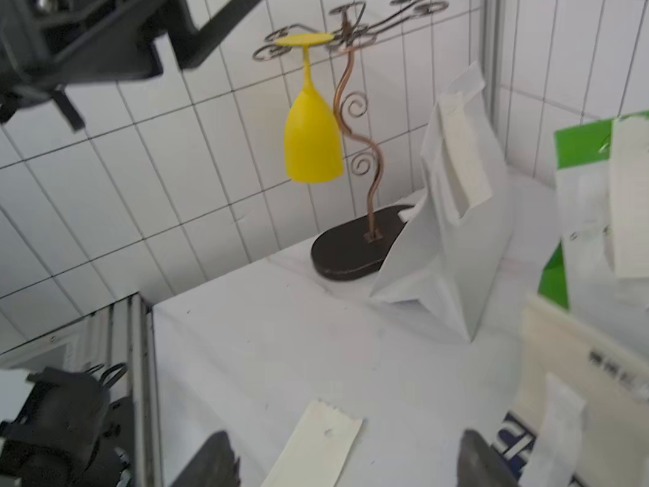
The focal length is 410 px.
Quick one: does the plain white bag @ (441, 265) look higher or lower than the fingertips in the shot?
The plain white bag @ (441, 265) is higher in the shot.
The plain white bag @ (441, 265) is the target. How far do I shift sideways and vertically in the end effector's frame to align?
Move the gripper 112 mm right and 175 mm down.
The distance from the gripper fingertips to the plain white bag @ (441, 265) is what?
411 mm in a straight line.
